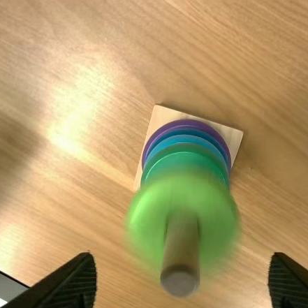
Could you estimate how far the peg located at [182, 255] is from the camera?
The peg located at [182, 255] sits about 9.6 cm away.

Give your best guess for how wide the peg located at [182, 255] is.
Approximately 1.3 cm.

